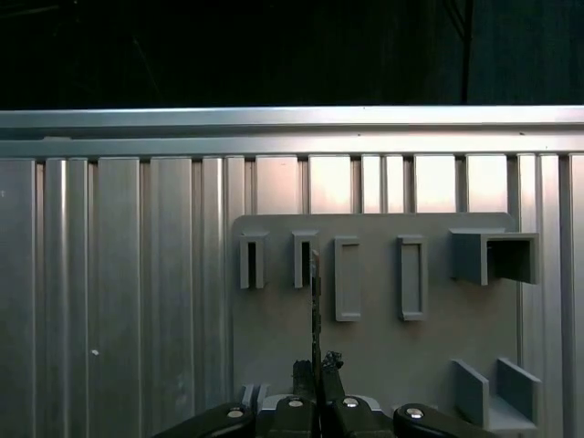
the grey fixture plate at [274, 338] depth from viewpoint: 26.2 centimetres
point [276, 78] camera range: 106.8 centimetres
point [508, 24] vs point [328, 130] farther: point [508, 24]
